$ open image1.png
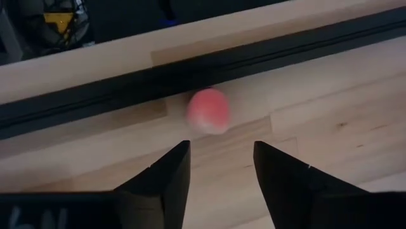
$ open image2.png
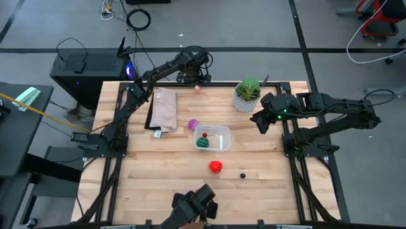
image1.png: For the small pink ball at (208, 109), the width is 27 mm.
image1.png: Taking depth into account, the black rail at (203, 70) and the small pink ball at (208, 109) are 27 mm apart.
